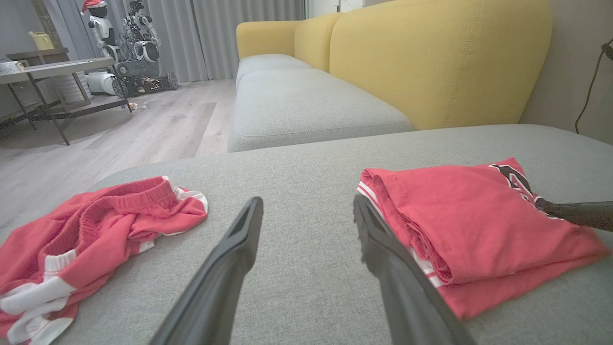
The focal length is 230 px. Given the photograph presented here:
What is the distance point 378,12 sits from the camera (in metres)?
0.96

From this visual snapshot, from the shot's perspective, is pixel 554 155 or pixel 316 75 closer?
pixel 554 155

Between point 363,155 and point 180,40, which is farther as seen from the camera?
point 180,40

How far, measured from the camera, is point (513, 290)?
19.0cm

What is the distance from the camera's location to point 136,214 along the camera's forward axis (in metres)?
0.25

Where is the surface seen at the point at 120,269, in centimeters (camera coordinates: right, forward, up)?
(-18.3, 22.5, -8.5)

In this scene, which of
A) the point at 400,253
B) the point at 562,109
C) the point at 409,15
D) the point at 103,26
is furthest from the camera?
the point at 103,26

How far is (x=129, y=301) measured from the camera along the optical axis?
0.648 ft

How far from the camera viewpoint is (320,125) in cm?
65.3

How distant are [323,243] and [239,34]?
9.348ft

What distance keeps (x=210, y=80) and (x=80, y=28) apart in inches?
62.77

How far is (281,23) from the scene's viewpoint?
96.87 inches

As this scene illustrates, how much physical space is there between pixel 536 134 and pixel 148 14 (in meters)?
3.82

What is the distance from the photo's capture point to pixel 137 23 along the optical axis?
252.9cm

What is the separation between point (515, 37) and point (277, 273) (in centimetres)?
79.1

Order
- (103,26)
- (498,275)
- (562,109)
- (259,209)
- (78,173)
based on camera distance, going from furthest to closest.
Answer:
(103,26) > (78,173) > (562,109) > (498,275) > (259,209)

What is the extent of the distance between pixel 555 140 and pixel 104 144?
6.745 ft

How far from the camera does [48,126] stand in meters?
1.78

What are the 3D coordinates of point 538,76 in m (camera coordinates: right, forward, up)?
(0.668, 0.639, 0.307)

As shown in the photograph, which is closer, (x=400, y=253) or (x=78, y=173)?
(x=400, y=253)

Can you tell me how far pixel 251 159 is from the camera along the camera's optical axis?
1.367ft

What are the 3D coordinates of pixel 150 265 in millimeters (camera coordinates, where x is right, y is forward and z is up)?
(-154, 226, -81)

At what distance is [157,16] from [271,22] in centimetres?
155.9
